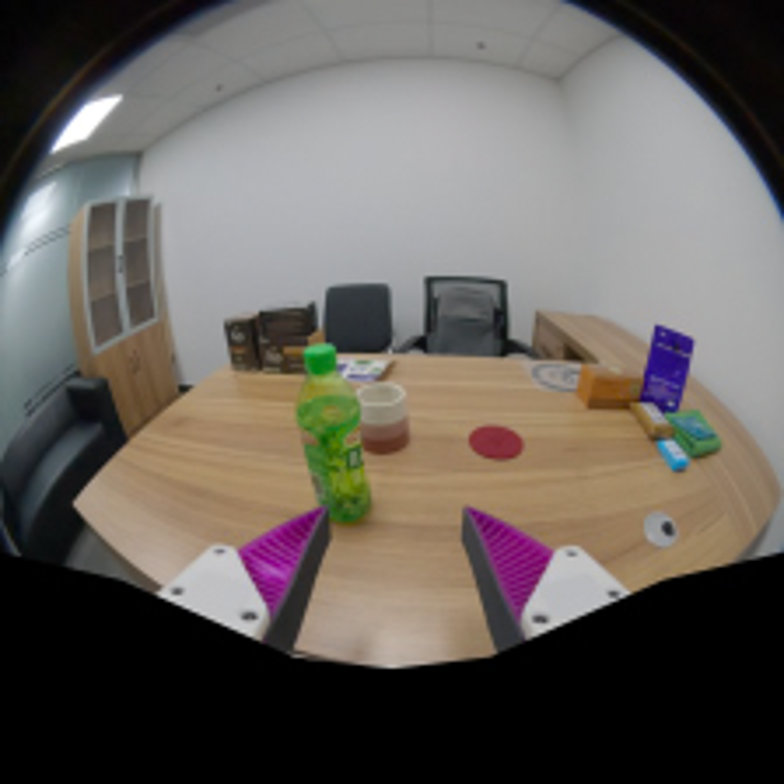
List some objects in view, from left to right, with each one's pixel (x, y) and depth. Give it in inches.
dark brown box: [243, 330], 27.5 in
dark brown box: [278, 320], 26.2 in
green plastic bottle: [327, 407], 10.7 in
black office chair: [358, 316], 63.1 in
white and brown cup: [379, 404], 19.0 in
black office chair: [467, 316], 52.2 in
red round coaster: [491, 442], 17.7 in
orange box: [600, 386], 19.8 in

